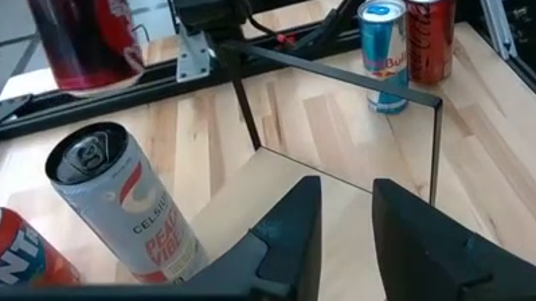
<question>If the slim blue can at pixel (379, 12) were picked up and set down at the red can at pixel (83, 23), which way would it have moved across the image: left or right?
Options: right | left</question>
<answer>left</answer>
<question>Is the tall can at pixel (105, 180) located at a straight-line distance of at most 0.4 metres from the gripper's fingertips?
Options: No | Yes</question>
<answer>Yes</answer>
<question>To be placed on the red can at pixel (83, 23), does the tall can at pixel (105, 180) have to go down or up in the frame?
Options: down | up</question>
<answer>up</answer>
